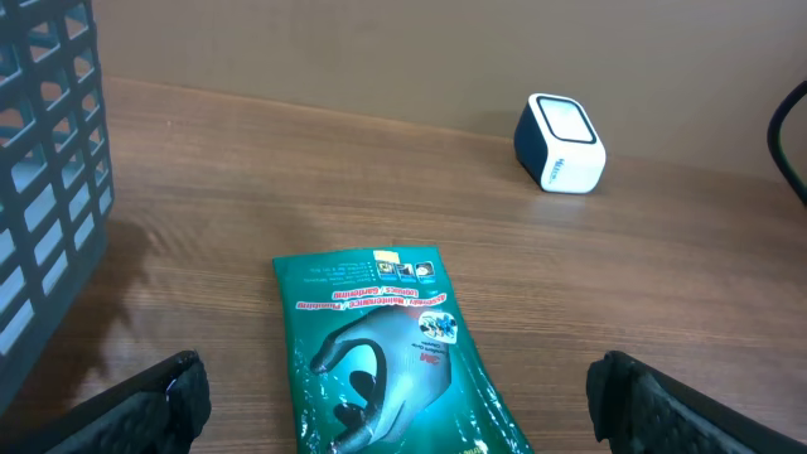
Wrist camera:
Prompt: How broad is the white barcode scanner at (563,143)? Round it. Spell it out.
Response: twelve centimetres

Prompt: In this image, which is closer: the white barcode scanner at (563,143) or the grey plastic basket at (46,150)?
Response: the grey plastic basket

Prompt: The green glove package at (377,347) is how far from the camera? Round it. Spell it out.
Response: twenty-seven centimetres

